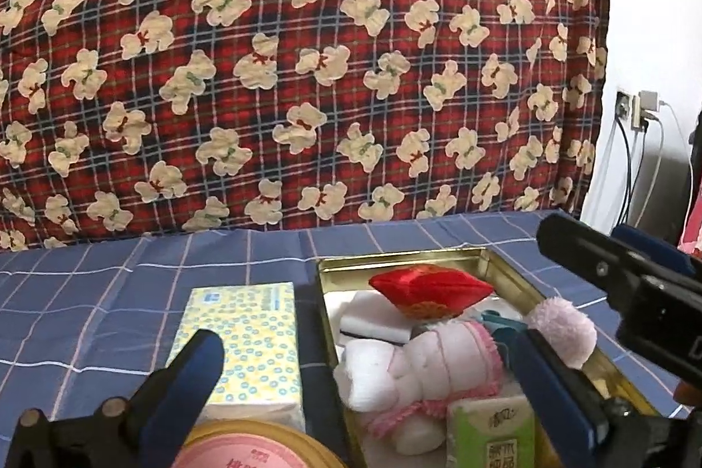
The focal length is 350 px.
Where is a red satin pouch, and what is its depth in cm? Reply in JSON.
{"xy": [431, 290], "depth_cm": 23.4}
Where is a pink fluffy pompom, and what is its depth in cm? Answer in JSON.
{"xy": [562, 331], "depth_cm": 22.6}
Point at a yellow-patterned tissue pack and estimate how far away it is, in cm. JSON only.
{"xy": [247, 344], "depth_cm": 21.6}
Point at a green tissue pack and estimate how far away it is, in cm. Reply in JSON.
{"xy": [489, 456], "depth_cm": 15.2}
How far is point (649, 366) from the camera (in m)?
0.257
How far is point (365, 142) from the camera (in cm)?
51.8
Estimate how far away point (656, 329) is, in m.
0.065
